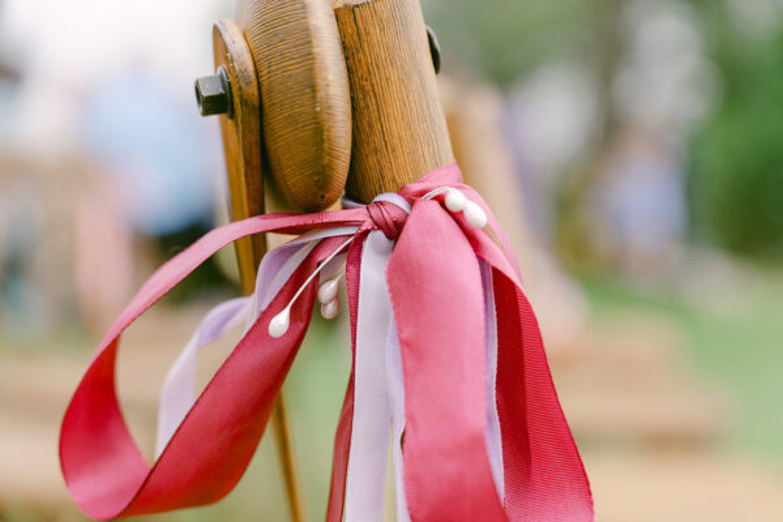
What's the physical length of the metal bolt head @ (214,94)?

End to end, the metal bolt head @ (214,94) spans about 0.013m.

